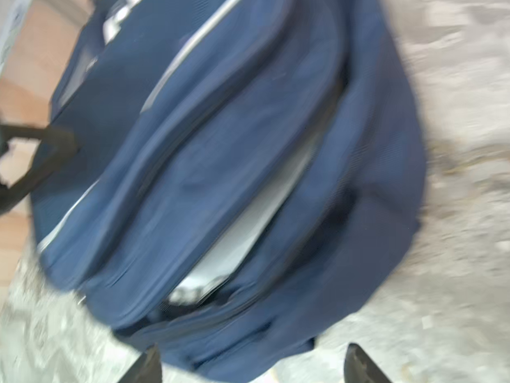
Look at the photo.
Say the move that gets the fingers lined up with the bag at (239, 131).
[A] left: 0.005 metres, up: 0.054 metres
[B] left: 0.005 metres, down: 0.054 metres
A
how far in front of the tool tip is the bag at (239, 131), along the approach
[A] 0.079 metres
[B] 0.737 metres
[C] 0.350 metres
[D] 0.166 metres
A
